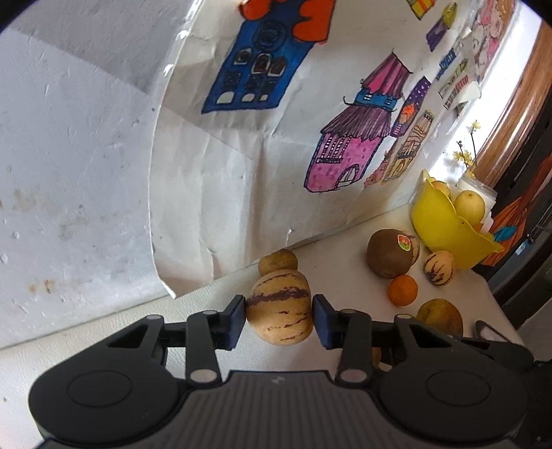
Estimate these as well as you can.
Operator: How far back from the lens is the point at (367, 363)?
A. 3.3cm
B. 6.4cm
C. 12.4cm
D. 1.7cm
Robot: B
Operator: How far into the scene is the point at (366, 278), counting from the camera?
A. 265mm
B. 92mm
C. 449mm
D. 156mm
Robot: A
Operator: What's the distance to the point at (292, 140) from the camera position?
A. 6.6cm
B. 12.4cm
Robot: B
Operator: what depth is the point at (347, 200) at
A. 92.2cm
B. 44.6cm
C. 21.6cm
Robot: C
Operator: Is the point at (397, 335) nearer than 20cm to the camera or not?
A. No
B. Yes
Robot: B
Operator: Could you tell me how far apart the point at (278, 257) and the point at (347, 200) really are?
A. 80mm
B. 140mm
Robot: A
